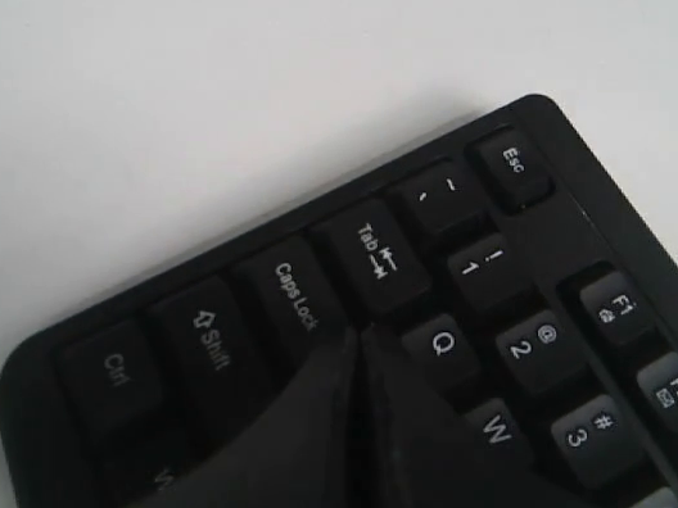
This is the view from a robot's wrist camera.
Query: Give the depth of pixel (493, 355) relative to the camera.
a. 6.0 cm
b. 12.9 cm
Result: b. 12.9 cm
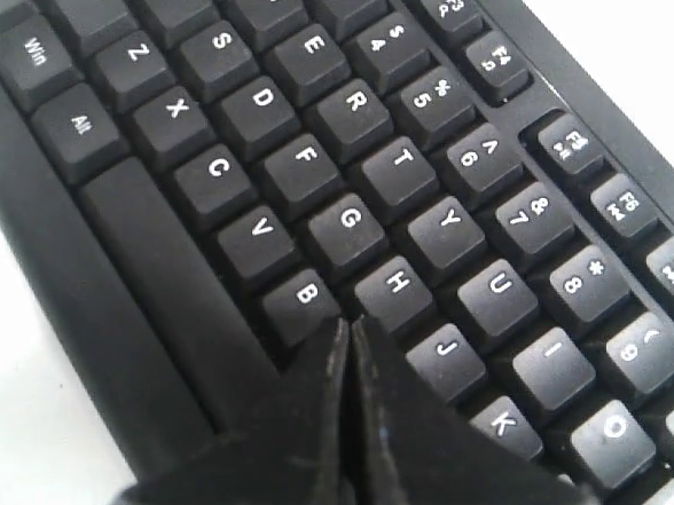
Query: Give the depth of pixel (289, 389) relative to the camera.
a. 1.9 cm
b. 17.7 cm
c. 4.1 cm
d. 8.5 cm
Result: d. 8.5 cm
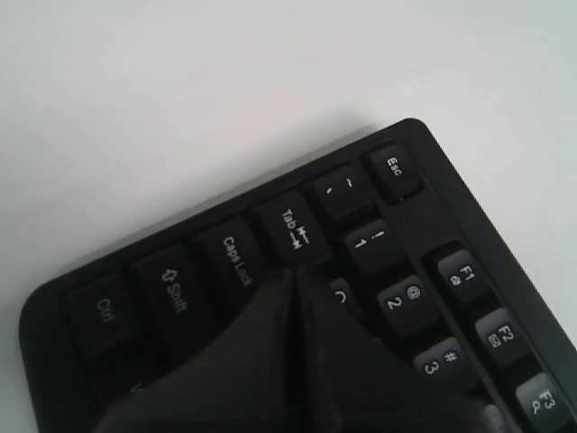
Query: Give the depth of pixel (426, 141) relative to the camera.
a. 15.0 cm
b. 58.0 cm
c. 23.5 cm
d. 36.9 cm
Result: a. 15.0 cm
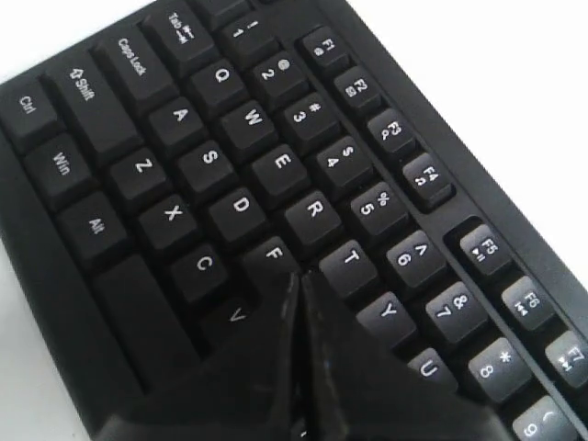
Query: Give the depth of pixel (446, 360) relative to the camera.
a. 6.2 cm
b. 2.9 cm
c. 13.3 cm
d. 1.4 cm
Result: c. 13.3 cm
